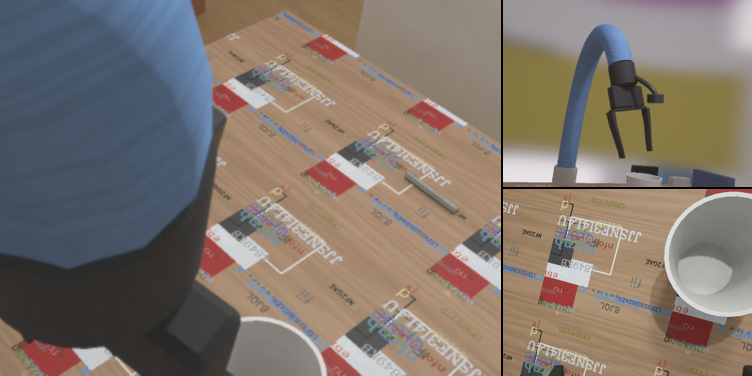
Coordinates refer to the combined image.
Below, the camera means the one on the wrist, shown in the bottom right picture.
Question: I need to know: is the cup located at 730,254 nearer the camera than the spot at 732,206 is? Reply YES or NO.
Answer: NO

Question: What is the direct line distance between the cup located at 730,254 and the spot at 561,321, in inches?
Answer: It's about 7.6in.

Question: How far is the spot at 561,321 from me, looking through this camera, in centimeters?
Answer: 27.1cm or so.

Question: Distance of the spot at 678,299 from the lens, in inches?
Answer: Depth: 10.1in.

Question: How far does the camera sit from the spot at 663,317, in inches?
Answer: Roughly 10.1in from the viewpoint.

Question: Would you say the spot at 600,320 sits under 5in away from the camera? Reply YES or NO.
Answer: NO

